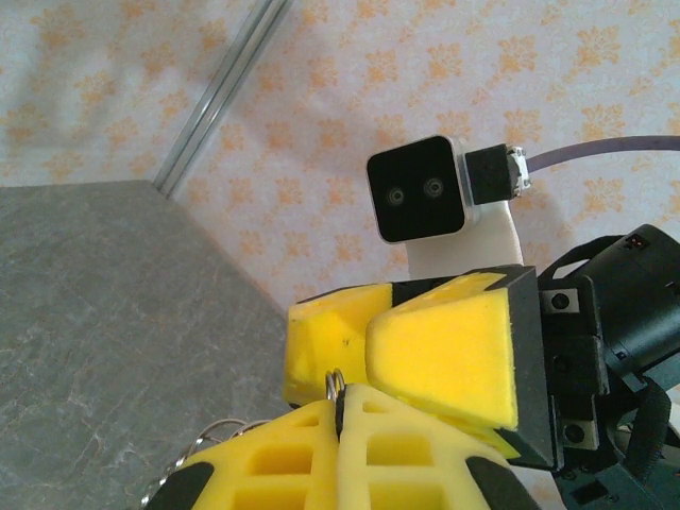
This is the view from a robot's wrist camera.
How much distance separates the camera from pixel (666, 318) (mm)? 183 mm
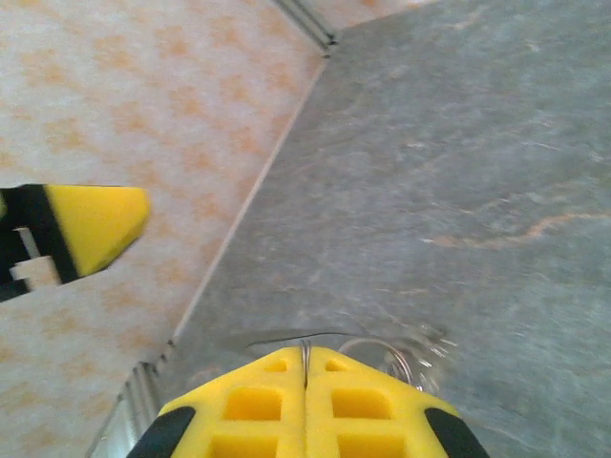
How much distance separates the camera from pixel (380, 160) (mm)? 448 mm
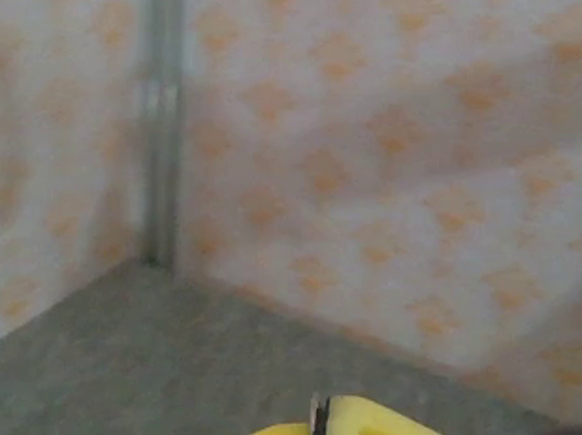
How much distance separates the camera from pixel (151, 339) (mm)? 754 mm
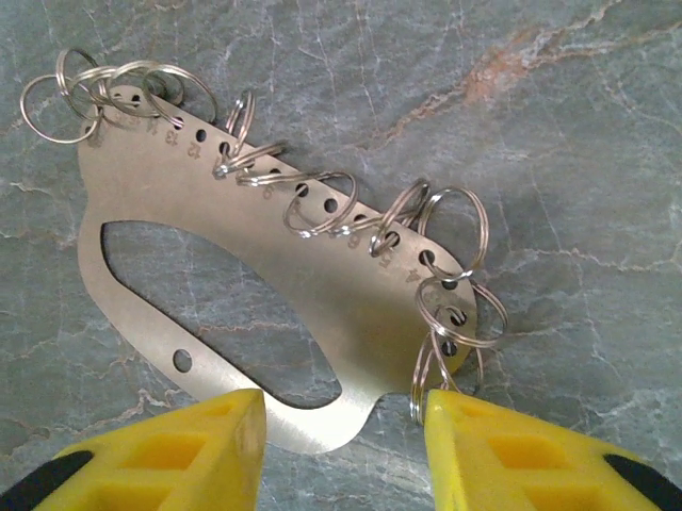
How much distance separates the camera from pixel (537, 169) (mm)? 100 mm
